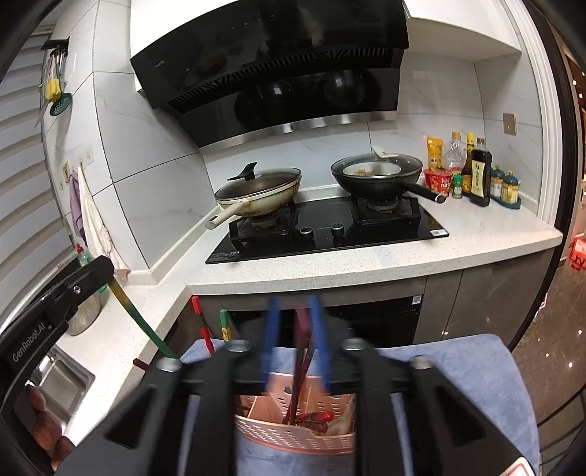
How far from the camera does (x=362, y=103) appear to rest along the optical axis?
74.3cm

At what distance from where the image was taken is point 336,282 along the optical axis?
0.55 m

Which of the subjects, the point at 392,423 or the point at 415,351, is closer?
the point at 392,423

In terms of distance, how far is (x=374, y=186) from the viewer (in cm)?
64.9

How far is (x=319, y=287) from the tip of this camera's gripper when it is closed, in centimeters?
44.5

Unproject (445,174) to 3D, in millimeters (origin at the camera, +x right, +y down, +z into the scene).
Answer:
(629, -301, 761)

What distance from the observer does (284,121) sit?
84.1 centimetres

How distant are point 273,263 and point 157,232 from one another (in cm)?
44.0

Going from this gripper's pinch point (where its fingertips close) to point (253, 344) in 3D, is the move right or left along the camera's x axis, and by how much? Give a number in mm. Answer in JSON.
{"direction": "left", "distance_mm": 18}

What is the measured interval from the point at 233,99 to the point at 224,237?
555mm

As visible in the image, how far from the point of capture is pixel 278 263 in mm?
637

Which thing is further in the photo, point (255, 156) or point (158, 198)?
point (255, 156)

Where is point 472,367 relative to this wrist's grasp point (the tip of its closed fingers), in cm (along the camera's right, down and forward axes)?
(31.7, 18.0, 13.8)

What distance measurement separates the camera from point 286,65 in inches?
23.13

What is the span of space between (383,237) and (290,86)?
63.3cm

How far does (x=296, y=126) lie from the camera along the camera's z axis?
862mm

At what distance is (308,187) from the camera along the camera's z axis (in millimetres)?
1055

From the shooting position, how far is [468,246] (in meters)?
0.50

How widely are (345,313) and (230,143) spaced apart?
84.9 cm

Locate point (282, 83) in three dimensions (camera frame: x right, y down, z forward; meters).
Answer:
(-0.043, -0.601, 0.682)

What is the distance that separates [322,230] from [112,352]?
74.1 centimetres

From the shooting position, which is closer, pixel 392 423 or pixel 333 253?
pixel 392 423

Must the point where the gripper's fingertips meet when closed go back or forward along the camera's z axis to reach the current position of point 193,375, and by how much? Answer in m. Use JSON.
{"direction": "back", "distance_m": 0.060}

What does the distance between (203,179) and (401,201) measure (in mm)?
908

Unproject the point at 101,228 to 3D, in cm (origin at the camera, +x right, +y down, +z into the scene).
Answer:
(-64.5, -5.9, 55.4)

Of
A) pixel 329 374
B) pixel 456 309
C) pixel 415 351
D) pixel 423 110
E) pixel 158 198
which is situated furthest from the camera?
pixel 423 110

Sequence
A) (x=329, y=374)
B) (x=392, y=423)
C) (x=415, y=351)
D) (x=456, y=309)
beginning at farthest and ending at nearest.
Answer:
(x=456, y=309) → (x=415, y=351) → (x=329, y=374) → (x=392, y=423)
